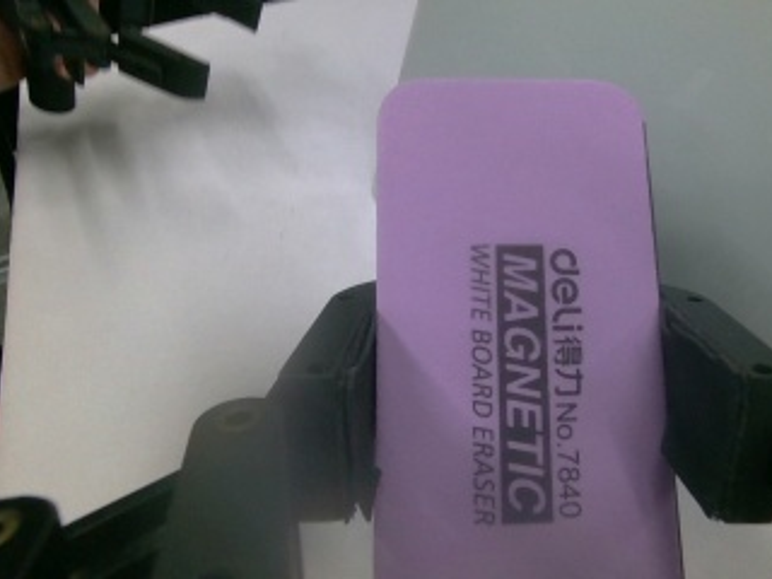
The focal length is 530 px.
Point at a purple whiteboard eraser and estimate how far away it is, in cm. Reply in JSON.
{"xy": [527, 483], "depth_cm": 8.4}
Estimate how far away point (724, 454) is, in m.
0.072
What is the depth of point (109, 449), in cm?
21.1
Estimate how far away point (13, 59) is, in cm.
28.1
